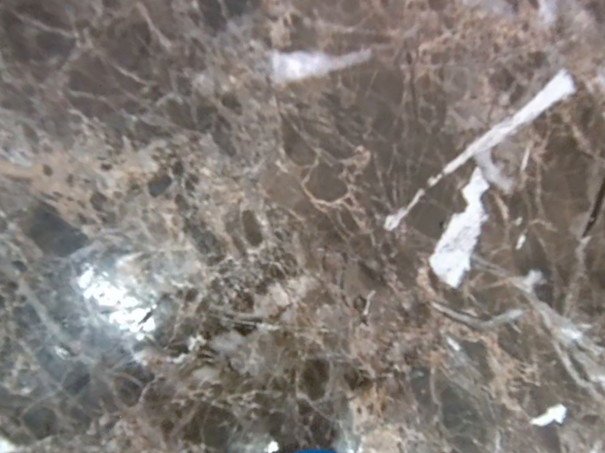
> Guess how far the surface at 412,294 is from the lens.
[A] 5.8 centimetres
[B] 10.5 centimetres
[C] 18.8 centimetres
[B] 10.5 centimetres
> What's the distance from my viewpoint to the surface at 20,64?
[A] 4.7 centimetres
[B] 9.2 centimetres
[B] 9.2 centimetres
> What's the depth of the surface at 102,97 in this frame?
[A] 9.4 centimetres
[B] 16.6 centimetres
[A] 9.4 centimetres
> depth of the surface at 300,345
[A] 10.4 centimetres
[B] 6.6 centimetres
[A] 10.4 centimetres
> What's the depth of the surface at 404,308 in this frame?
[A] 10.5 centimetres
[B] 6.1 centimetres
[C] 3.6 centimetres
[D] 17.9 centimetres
[A] 10.5 centimetres
